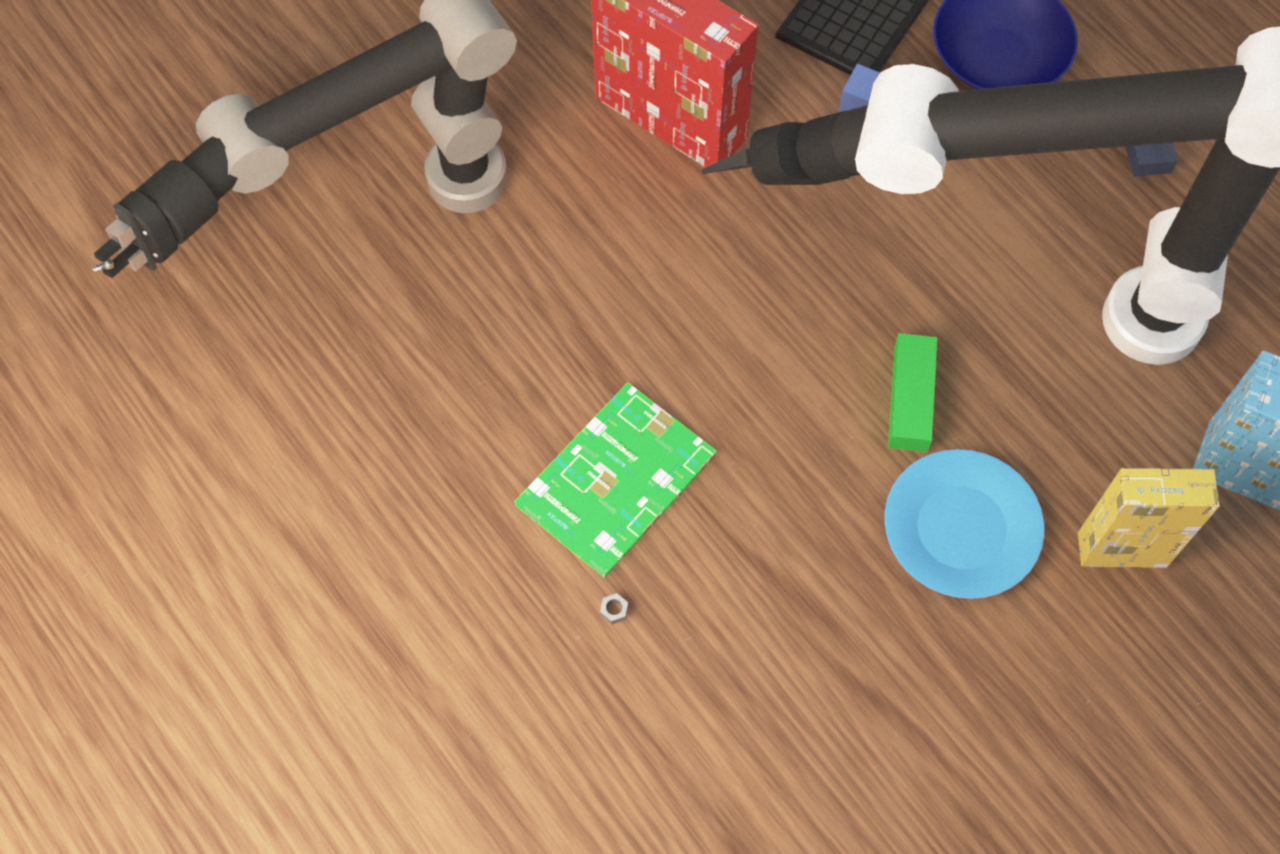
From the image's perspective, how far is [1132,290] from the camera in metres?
1.803

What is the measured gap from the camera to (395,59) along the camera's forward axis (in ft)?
5.476

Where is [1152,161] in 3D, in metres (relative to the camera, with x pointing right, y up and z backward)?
(0.580, 0.301, -1.881)

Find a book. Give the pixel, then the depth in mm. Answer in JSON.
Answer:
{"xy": [615, 479], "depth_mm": 1740}

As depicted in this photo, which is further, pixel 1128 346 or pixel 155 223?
pixel 1128 346

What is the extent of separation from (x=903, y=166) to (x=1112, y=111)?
0.193 meters

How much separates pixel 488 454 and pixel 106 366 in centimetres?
43.2

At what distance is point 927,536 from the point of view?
1.720 metres

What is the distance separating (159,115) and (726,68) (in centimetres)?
68.5

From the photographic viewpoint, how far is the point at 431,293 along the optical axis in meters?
1.843

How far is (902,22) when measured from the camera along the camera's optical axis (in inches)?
77.82

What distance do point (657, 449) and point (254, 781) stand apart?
1.728 ft

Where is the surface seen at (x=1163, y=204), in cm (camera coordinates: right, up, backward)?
(59.5, 25.3, -188.9)

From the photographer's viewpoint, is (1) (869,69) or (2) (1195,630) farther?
(1) (869,69)

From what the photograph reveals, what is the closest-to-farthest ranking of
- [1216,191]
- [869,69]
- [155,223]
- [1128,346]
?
1. [1216,191]
2. [155,223]
3. [1128,346]
4. [869,69]

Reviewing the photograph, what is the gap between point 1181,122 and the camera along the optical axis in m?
1.455

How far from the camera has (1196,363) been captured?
5.925 ft

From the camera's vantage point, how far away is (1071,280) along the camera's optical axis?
1.848 m
